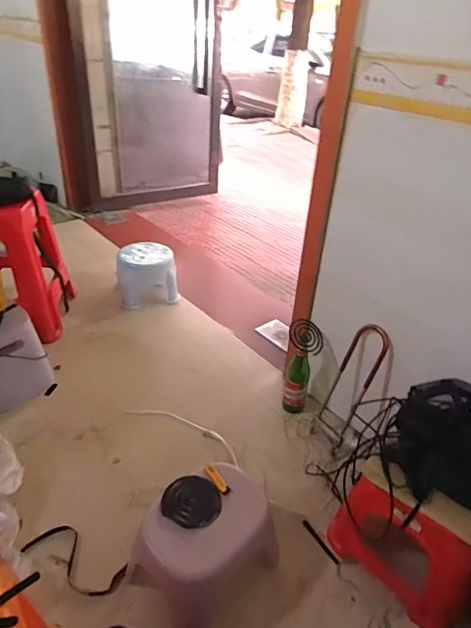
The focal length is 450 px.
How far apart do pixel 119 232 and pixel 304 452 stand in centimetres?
194.7

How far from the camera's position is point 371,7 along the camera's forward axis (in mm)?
978

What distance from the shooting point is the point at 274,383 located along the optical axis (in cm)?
158.1

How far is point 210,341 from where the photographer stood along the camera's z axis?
5.840 ft

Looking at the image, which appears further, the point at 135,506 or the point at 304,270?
the point at 304,270

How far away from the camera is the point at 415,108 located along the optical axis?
0.967 m

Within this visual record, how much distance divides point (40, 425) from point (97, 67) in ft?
6.880

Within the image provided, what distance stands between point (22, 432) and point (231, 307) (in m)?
1.247

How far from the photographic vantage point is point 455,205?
100.8cm

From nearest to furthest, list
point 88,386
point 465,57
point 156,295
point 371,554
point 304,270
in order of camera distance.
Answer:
point 465,57, point 371,554, point 304,270, point 88,386, point 156,295

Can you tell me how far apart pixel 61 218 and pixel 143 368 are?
1.464m

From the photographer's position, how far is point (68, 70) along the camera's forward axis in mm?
2482

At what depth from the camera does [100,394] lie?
1529 mm

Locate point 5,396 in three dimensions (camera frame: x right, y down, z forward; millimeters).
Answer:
(-721, 260, 1399)

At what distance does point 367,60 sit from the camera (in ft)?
3.288

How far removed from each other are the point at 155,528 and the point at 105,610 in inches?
8.49

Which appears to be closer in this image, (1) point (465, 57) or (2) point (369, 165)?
(1) point (465, 57)

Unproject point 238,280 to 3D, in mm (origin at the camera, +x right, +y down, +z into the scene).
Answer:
(14, -179, 2368)

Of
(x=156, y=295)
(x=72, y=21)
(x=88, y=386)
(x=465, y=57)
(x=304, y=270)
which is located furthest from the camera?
(x=72, y=21)

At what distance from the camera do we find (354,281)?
4.079 ft

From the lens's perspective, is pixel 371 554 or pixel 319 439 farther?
pixel 319 439

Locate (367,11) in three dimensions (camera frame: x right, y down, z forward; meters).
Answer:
(0.293, -0.670, 0.986)

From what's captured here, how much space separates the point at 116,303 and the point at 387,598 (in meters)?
1.495
